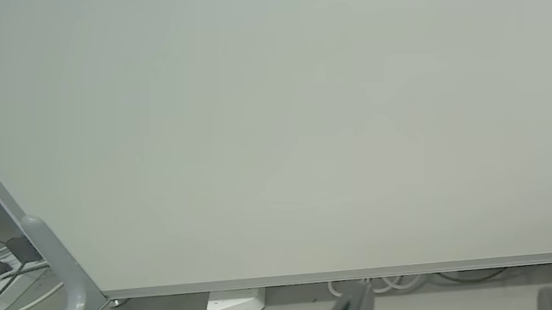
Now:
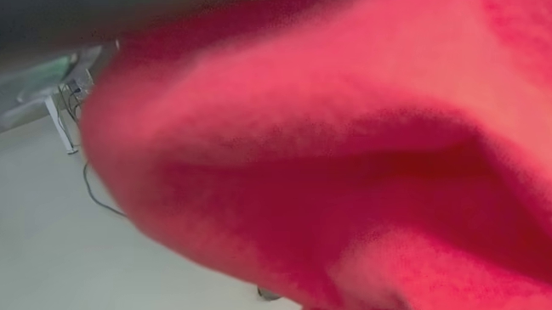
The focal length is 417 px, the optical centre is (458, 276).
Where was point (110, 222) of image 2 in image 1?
out of view
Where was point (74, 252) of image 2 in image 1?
out of view
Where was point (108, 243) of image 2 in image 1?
out of view
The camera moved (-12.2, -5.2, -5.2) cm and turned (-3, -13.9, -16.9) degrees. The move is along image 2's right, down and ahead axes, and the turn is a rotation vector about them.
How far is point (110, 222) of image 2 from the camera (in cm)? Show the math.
In image 1: out of view, so can't triangulate
Depth by eye ≈ 112.4 cm
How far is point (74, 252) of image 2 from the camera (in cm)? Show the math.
In image 1: out of view, so can't triangulate
Depth by eye ≈ 101.7 cm
